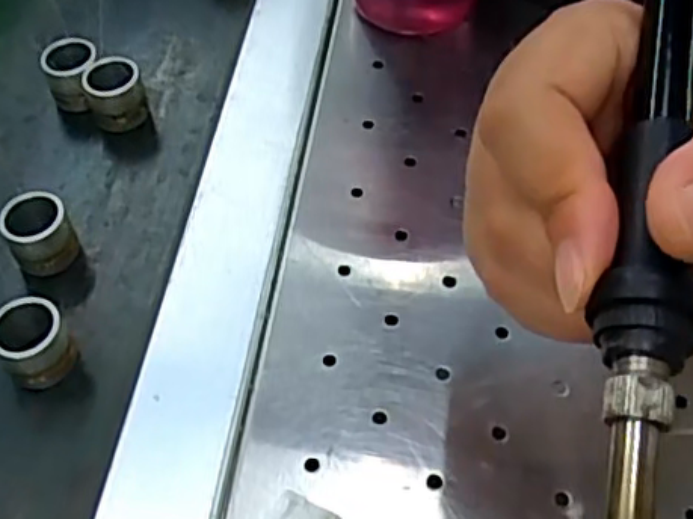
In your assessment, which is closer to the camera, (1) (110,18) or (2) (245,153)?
(2) (245,153)

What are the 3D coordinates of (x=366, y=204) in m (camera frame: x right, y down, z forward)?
(0.008, -0.022, 0.341)

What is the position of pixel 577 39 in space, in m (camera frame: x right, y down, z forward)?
(0.051, -0.048, 0.191)

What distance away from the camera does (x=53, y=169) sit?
36.8cm

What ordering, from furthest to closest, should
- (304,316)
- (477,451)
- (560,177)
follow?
1. (304,316)
2. (477,451)
3. (560,177)

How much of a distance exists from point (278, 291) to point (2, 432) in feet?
0.355

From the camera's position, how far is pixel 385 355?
0.303 metres

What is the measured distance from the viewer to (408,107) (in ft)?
1.231

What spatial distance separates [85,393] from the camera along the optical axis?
30.1 centimetres

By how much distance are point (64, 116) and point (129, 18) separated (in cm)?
7.0

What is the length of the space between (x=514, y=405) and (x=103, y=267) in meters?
0.167

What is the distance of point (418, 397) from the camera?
293mm

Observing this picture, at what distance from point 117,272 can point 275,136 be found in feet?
0.287

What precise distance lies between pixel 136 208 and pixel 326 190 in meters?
0.080

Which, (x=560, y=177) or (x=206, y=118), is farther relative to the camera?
(x=206, y=118)

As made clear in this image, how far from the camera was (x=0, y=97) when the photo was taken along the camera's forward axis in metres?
0.400

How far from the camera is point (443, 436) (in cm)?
28.6

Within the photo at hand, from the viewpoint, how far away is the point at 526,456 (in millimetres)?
280

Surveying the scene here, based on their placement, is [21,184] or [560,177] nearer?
[560,177]

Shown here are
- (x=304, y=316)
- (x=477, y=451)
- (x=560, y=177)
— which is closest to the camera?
(x=560, y=177)

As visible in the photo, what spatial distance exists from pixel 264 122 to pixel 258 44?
0.058 metres

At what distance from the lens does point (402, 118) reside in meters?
0.371

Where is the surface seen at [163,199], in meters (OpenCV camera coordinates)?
(-0.076, -0.025, 0.357)
